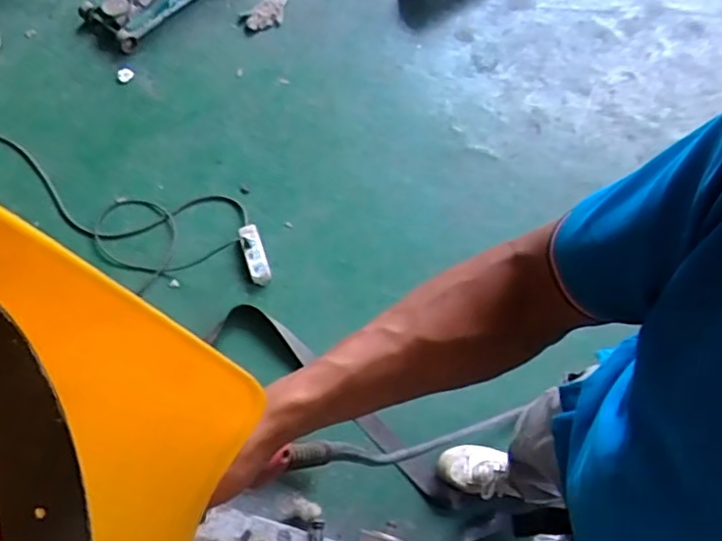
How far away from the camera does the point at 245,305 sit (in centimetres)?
158.2

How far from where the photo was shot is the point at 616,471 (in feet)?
1.411

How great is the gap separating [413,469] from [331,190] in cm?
83.2

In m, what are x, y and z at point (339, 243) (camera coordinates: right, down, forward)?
(-0.061, -0.078, 1.714)

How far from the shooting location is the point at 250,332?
5.147 feet

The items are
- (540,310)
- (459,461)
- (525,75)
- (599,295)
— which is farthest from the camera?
(525,75)

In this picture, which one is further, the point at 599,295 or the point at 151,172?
the point at 151,172

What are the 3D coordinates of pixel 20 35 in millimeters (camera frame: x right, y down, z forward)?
(-1280, -882, 2228)

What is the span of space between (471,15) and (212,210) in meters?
1.134

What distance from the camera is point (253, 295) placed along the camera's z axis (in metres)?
1.610

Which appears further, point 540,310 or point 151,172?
point 151,172

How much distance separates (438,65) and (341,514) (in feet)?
4.588

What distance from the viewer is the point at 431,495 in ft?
4.534

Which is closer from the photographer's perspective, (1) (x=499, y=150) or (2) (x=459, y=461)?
(2) (x=459, y=461)

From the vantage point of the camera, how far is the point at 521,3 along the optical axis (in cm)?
206.8

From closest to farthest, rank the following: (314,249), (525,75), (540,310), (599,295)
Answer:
(599,295) → (540,310) → (314,249) → (525,75)

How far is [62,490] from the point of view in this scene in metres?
0.170

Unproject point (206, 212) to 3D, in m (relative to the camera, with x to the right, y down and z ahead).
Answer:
(-0.455, -0.172, 1.749)

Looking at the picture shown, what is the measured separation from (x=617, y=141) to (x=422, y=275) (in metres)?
0.742

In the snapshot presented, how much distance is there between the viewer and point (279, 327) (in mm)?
1566

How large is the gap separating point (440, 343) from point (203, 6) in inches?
86.83

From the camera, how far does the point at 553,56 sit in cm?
192.3

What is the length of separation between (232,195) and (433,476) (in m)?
0.973
